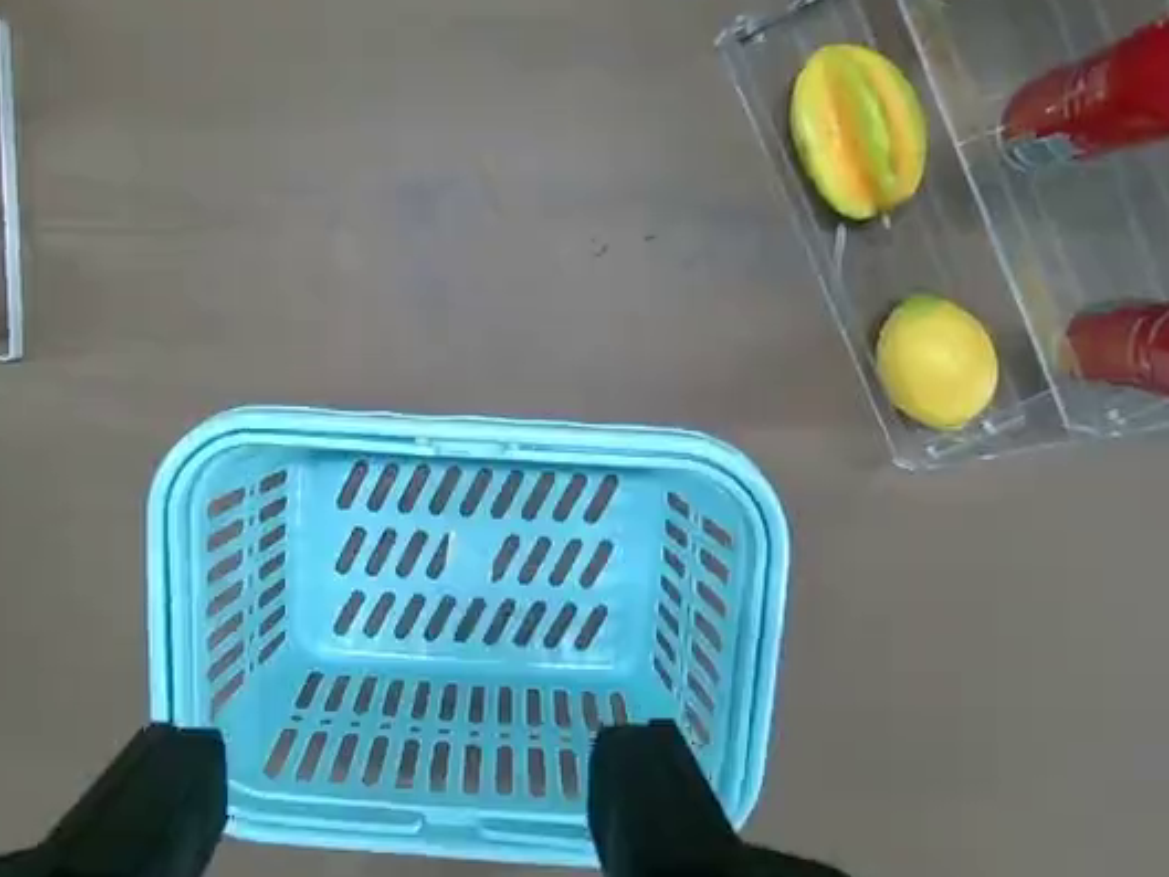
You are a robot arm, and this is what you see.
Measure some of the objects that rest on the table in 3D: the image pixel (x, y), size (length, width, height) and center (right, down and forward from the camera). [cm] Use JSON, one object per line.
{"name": "blue plastic basket", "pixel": [398, 632], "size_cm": [31.6, 23.0, 18.1], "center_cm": [-7.0, 9.5, 51.5]}

